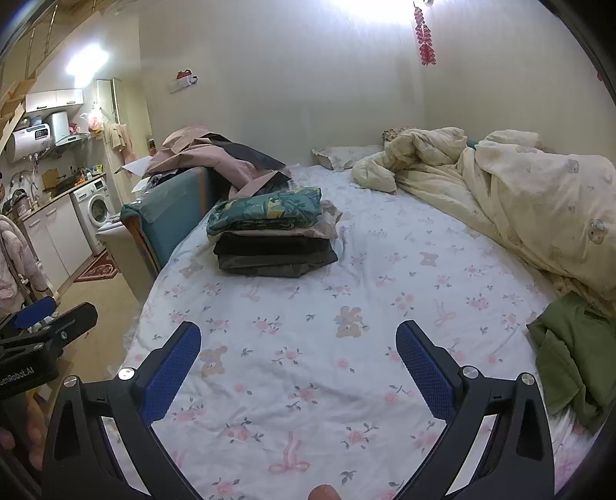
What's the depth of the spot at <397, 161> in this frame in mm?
About 937 millimetres
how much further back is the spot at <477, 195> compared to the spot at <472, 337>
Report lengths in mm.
About 283 millimetres
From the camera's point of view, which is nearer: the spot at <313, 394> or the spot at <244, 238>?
The spot at <313, 394>
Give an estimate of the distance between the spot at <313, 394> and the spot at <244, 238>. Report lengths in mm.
About 370 millimetres
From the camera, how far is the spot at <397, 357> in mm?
About 312 millimetres
